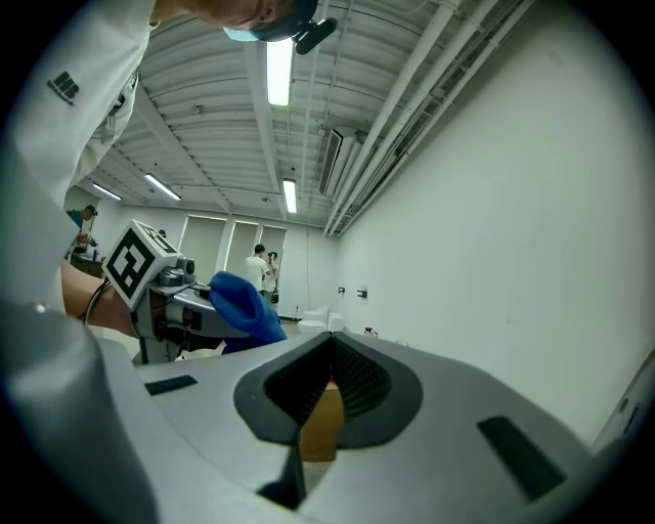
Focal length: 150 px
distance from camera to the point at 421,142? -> 123.4 cm
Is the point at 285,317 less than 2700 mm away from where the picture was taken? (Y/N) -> N
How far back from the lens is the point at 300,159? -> 214.9 cm
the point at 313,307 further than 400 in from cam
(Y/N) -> N
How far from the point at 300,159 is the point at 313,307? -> 362.7 cm
